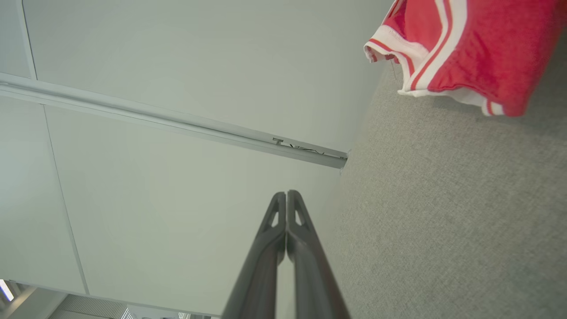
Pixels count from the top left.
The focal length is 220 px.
### Who's closer to the camera, the rail seen at column 177, row 126 or the red garment seen at column 469, row 48?
The red garment is closer to the camera.

### Who's closer to the camera, the surface at column 344, row 241 or the surface at column 435, row 25?
The surface at column 435, row 25 is closer to the camera.

### Who's closer to the camera, the surface at column 75, row 108 or the counter seen at column 443, row 213?
The counter seen at column 443, row 213 is closer to the camera.

### Who's closer to the camera, the surface at column 80, row 79 or the surface at column 344, row 236?
The surface at column 344, row 236 is closer to the camera.

### Who's closer to the camera, the surface at column 482, row 39 or the surface at column 183, row 12?
The surface at column 482, row 39 is closer to the camera.

